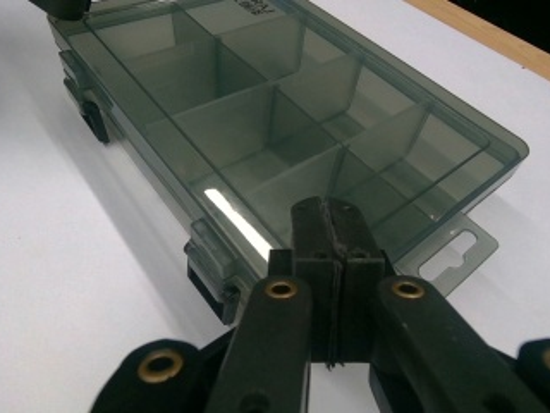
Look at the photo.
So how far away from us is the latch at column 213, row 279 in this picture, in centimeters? 12.5 centimeters
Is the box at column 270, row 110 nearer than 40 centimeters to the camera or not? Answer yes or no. yes
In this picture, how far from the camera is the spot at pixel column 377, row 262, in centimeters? 7.6 centimeters
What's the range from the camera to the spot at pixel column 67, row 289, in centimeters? 15.0 centimeters
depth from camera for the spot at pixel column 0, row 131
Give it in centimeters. 20.0 centimeters
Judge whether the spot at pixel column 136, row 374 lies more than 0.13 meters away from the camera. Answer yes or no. no
